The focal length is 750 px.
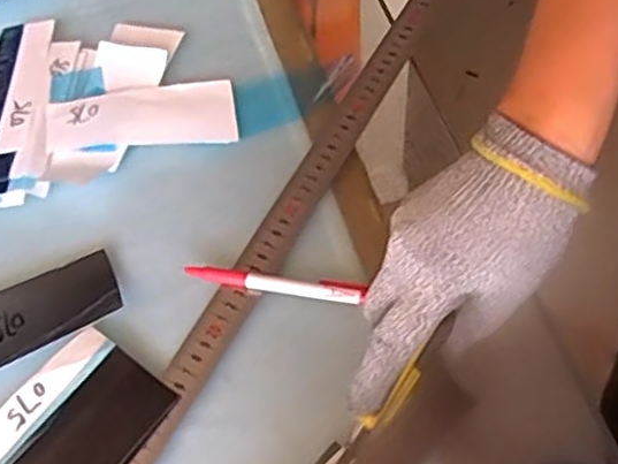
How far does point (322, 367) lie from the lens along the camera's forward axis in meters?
0.445

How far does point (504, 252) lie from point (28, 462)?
29.7 cm

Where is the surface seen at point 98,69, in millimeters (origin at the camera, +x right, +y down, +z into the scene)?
(-163, -125, 577)

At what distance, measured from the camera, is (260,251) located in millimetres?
489

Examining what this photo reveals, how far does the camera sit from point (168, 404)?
0.434m

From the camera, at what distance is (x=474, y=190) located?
350mm

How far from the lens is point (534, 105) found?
35.4 cm

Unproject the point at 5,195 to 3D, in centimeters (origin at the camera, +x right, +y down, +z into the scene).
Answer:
(-21.2, -2.5, 51.9)

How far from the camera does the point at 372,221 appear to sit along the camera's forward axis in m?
0.499

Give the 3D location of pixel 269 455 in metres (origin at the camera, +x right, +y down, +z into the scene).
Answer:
(-0.023, 0.129, 0.427)

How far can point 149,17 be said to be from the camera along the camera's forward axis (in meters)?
0.614

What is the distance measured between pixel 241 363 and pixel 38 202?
188mm

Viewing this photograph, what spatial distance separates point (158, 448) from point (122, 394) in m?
0.040

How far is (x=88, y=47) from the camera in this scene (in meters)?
0.591

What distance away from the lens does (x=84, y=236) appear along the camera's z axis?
50.8 cm

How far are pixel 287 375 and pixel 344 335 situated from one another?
1.67 inches

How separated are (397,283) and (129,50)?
0.334 meters

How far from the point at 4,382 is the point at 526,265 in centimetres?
31.2
